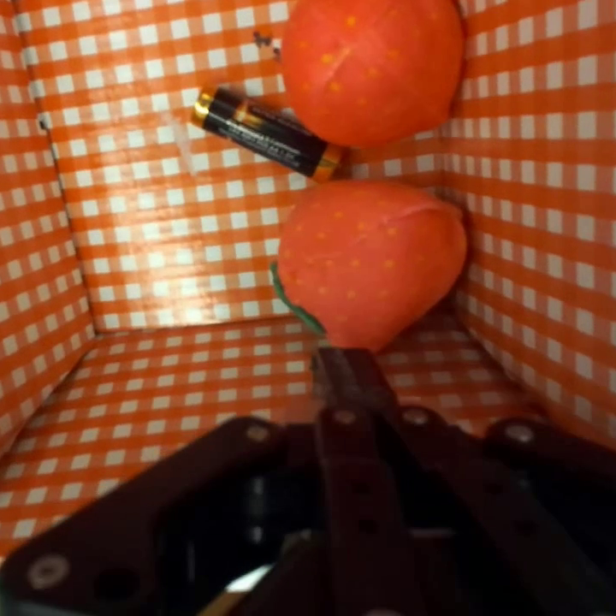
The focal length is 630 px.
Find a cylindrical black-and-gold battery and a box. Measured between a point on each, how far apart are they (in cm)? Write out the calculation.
Cylindrical black-and-gold battery: pixel (232, 116), depth ≈ 20.3 cm
Box: pixel (34, 232), depth ≈ 21.2 cm
Gap in the image plane ≈ 7.6 cm
Depth gap = 21.2 - 20.3 = 0.9 cm
Total distance = √(gap in the image plane² + depth gap²) = √(7.6² + 0.9²) = 7.7 cm
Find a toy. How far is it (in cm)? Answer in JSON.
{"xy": [372, 50], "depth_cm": 16.7}
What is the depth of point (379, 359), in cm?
20.1
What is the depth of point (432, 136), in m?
0.211
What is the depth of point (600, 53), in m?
0.131
